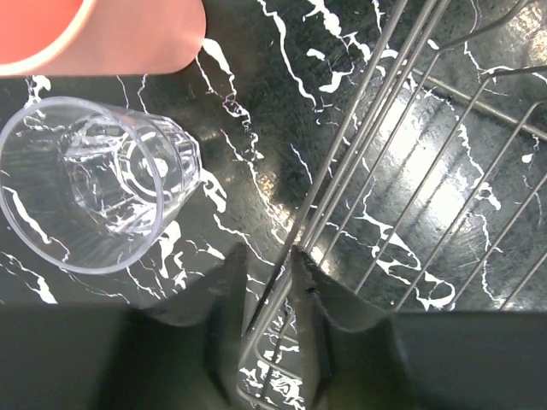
**Horizontally in the image, which side of the salmon-pink plastic cup near 102,31 is the gripper on?
[A] left [B] right**
B

**Toward the salmon-pink plastic cup near 102,31: must the dish rack near 410,196 shift left or right in the frame?
[A] left [B] right**
A

**What depth direction, closer to the camera or farther from it, takes the dish rack near 410,196 to the salmon-pink plastic cup near 102,31?
[A] farther [B] closer**
B

